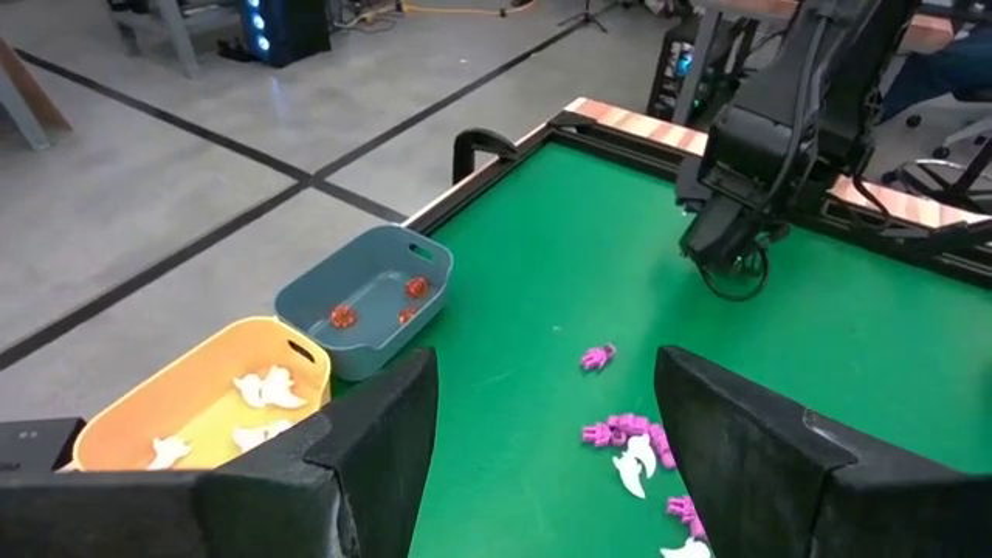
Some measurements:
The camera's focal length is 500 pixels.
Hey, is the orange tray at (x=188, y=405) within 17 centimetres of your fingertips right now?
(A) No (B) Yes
A

